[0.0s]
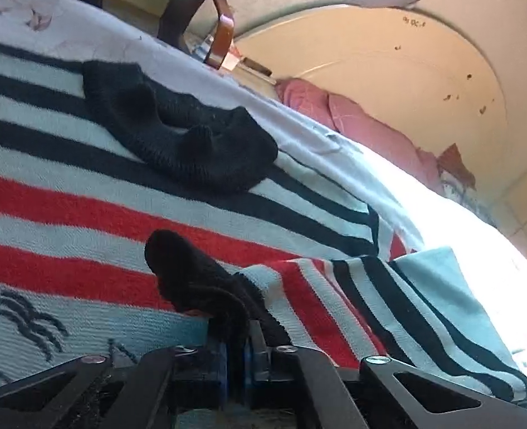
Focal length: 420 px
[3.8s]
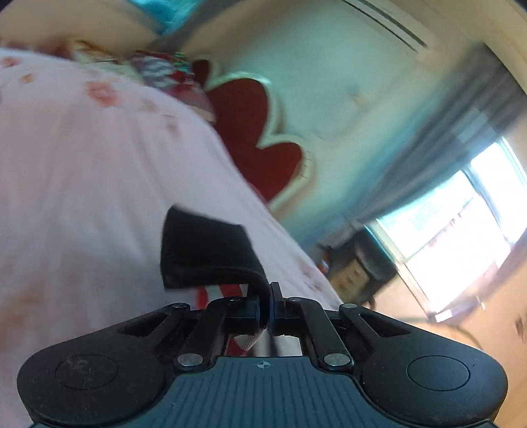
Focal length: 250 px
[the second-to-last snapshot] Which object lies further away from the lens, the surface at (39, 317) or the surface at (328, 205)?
the surface at (328, 205)
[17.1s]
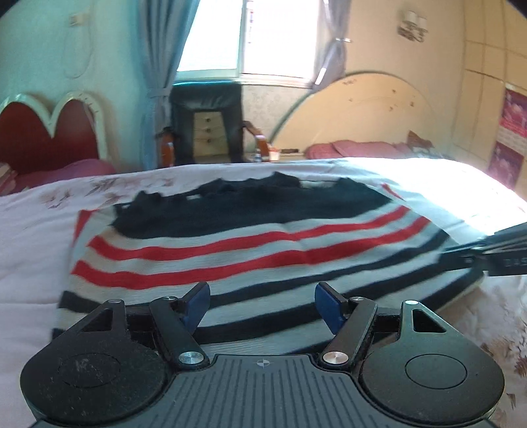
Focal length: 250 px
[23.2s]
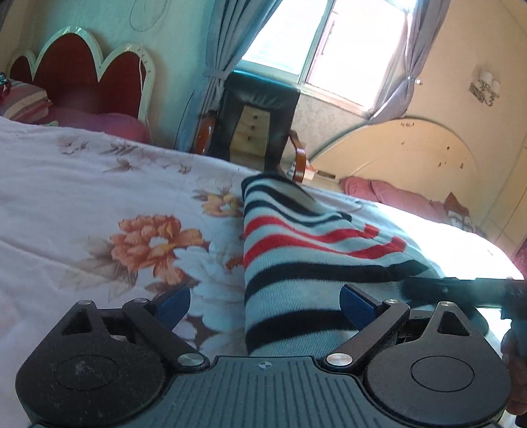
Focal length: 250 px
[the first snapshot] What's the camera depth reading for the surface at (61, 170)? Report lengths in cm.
around 19.0 cm
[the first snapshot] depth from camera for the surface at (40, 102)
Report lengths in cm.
around 20.7 cm
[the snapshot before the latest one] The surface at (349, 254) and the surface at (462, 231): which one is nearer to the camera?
the surface at (349, 254)
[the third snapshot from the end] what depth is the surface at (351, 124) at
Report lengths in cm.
around 162.4 cm
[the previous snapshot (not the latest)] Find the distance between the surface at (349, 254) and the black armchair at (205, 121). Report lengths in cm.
around 139.0 cm
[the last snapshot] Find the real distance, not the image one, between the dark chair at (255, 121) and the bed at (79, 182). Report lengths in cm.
around 129.4 cm
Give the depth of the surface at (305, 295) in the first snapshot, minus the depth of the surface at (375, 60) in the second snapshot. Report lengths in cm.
-130.8 cm
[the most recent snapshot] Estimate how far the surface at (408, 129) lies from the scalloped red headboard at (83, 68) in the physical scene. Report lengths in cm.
around 232.4 cm
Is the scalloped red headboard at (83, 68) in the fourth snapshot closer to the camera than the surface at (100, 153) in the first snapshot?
no
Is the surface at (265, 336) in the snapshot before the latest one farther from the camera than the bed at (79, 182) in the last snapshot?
no
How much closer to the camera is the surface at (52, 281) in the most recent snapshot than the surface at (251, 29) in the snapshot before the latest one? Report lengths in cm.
110.6 cm
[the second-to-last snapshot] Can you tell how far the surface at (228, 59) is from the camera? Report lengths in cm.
around 135.9 cm
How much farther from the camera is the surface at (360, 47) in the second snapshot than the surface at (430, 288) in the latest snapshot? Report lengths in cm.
139.5 cm
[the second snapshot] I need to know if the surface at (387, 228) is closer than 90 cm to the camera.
no
